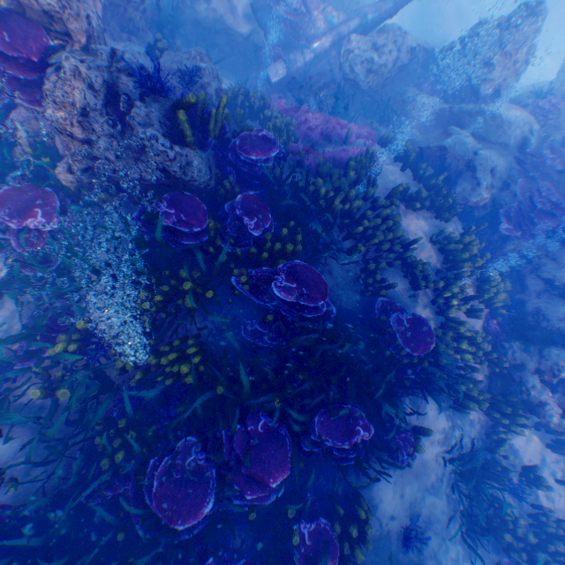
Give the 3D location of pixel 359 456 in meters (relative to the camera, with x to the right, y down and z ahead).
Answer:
(1.44, 3.26, 5.28)

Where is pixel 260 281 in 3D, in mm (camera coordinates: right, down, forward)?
(-381, -23, 4977)

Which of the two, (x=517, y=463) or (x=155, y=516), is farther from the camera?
(x=517, y=463)

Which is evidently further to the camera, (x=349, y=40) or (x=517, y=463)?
(x=349, y=40)

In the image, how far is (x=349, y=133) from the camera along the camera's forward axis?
941 centimetres

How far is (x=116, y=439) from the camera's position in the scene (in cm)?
466

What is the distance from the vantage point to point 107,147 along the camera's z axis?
4555mm

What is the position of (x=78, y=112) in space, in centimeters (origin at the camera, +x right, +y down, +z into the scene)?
(-314, -261, 434)

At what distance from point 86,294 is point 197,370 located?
104 inches

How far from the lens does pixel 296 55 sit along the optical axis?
11289 mm

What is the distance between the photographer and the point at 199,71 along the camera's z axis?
6320 millimetres

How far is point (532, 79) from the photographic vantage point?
25.1 meters

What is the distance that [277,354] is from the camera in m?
5.48

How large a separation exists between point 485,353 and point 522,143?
7.81 metres

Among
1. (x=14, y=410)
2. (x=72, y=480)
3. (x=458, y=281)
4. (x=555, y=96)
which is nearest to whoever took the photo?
(x=72, y=480)

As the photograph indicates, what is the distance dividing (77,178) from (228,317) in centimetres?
387

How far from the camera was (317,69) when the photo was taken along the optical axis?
11773mm

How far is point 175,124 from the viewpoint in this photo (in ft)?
16.4

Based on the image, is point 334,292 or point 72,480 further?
point 334,292

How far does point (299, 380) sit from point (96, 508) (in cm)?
369

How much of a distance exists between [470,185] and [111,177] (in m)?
9.84

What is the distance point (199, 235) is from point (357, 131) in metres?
7.49

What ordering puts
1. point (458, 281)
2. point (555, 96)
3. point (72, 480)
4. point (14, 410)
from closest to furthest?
1. point (72, 480)
2. point (14, 410)
3. point (458, 281)
4. point (555, 96)
